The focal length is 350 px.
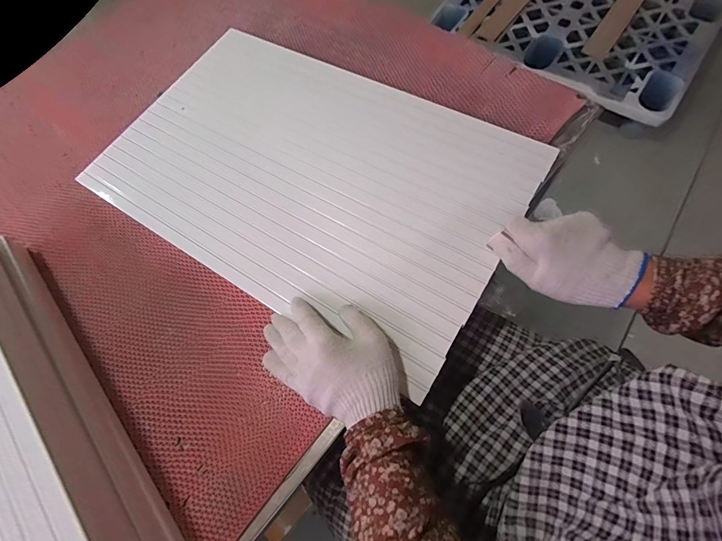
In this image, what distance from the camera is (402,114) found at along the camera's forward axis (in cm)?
51.4

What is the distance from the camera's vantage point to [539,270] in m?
0.366

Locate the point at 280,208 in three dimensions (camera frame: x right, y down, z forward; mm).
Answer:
(-110, -85, 480)

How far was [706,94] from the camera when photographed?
3.695 ft

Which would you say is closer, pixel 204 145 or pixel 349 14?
pixel 204 145

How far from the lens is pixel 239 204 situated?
489 mm

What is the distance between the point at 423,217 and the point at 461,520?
0.352 m

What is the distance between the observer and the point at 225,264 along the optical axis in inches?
17.95

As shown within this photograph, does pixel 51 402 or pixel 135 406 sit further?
pixel 135 406

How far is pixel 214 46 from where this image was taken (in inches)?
23.79

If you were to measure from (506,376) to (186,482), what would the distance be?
0.378m

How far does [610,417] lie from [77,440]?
49.2 centimetres

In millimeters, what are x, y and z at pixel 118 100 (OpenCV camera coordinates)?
(-414, -292, 604)

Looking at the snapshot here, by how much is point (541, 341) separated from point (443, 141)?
11.84 inches

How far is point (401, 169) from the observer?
484 millimetres

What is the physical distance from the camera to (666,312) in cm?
32.5

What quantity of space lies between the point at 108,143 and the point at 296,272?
1.320 ft

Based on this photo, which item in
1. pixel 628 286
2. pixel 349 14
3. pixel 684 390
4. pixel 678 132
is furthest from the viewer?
pixel 678 132

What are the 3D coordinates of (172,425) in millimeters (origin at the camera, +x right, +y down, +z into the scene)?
(-215, 177, 406)

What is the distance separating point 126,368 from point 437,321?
381mm

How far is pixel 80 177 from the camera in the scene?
1.739 feet

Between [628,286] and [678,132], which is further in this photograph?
[678,132]

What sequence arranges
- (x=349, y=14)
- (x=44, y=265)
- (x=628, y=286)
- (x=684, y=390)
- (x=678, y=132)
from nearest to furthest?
1. (x=684, y=390)
2. (x=628, y=286)
3. (x=44, y=265)
4. (x=349, y=14)
5. (x=678, y=132)
